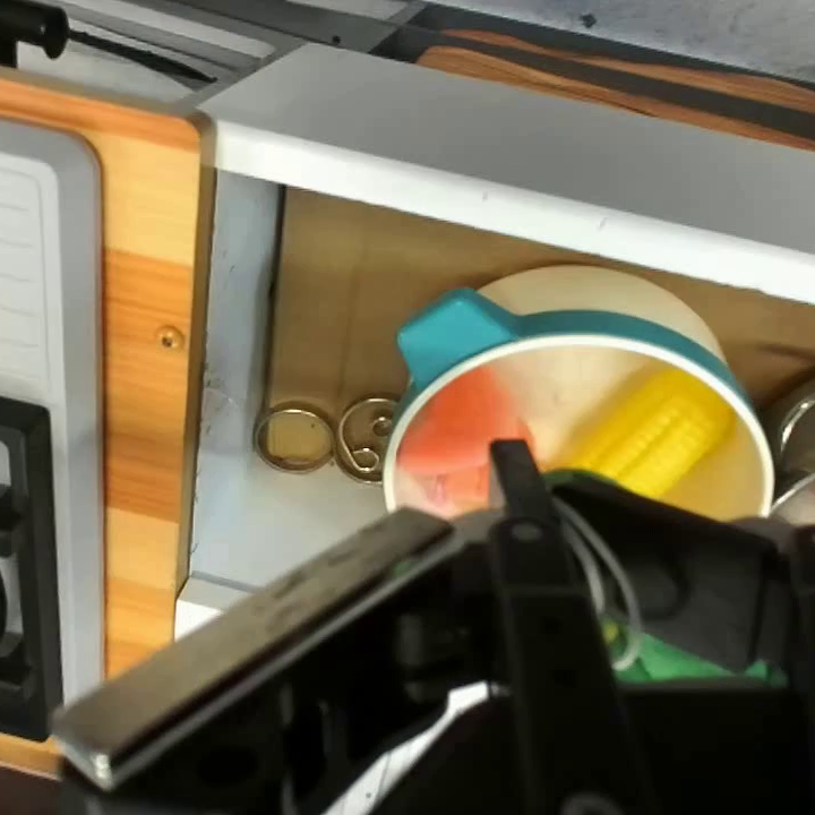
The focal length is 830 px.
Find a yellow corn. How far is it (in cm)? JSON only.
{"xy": [659, 428], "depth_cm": 29.4}
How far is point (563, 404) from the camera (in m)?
0.319
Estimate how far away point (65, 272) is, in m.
0.211
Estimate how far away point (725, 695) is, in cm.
9.1
